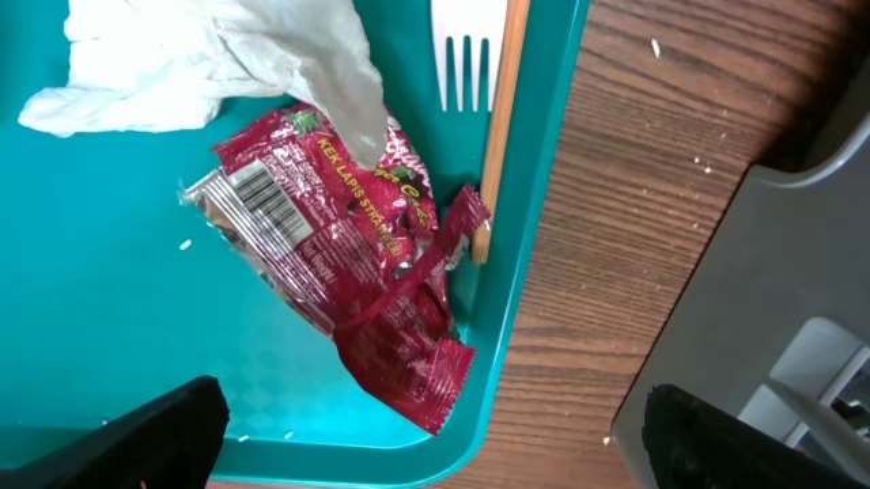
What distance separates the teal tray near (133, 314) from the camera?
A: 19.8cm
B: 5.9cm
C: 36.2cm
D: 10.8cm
A: 19.8cm
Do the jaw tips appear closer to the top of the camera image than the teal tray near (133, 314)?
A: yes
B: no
B: no
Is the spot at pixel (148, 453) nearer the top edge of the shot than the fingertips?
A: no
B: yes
A: no
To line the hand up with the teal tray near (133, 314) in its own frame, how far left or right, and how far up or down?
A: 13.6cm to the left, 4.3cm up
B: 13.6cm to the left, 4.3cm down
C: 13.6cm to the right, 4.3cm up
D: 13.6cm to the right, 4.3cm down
B: 13.6cm to the left, 4.3cm down
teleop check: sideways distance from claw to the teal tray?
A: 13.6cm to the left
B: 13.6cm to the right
A: 13.6cm to the left
